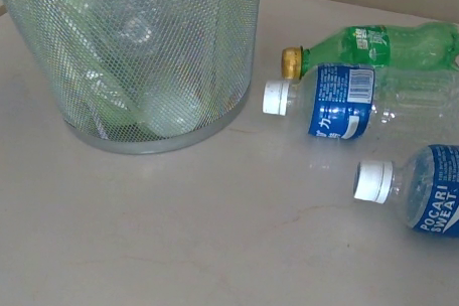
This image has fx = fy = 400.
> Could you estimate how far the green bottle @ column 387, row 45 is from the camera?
roughly 35.3 centimeters
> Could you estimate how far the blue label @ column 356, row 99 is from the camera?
roughly 31.8 centimeters
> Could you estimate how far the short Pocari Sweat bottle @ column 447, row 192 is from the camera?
roughly 25.1 centimeters
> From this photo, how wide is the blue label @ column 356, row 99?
roughly 4.4 centimeters
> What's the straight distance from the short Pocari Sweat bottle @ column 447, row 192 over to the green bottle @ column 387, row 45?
roughly 16.9 centimeters
